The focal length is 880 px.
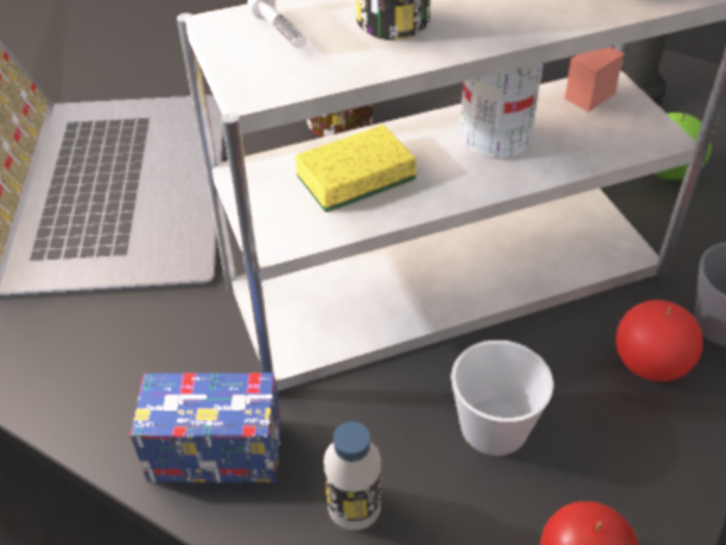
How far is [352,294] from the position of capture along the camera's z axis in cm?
95.2

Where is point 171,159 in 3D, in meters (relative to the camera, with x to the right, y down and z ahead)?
(-0.246, -0.145, 1.126)

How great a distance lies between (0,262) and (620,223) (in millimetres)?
709

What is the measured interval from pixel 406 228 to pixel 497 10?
0.662 feet

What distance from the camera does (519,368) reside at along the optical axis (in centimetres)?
83.8

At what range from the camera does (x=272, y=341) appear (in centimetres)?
90.9

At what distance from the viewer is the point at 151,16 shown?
4.583 ft

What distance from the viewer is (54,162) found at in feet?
3.690

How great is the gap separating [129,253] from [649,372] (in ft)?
1.892

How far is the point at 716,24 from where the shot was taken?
261.0 centimetres

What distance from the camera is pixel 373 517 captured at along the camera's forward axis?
78.2 centimetres

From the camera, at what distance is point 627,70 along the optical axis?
117.2cm

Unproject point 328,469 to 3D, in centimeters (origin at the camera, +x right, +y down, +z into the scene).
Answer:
(-2.9, 16.4, 73.5)

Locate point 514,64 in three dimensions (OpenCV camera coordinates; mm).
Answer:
(121, -166, 704)

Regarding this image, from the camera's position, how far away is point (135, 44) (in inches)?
52.71
